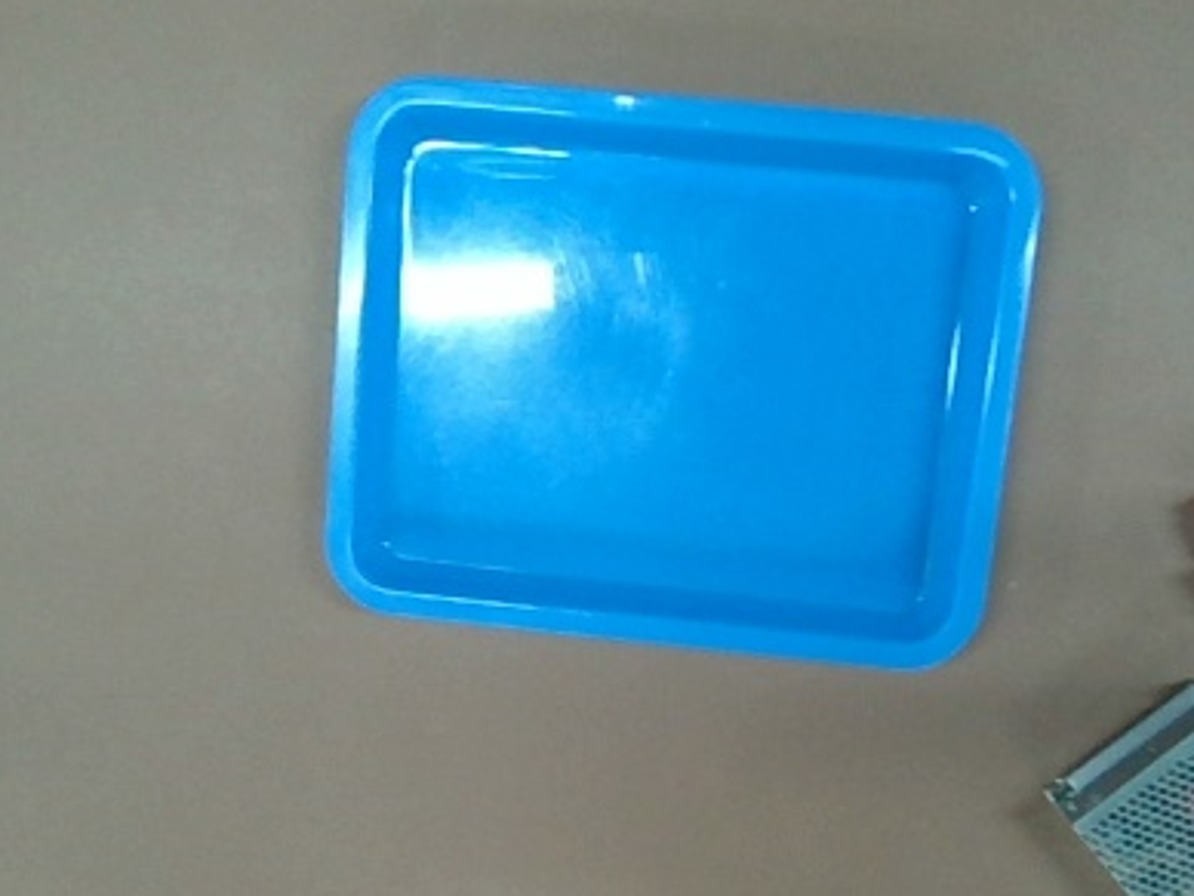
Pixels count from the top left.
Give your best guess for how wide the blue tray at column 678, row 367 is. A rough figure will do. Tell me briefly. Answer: That'd be about 33 cm.
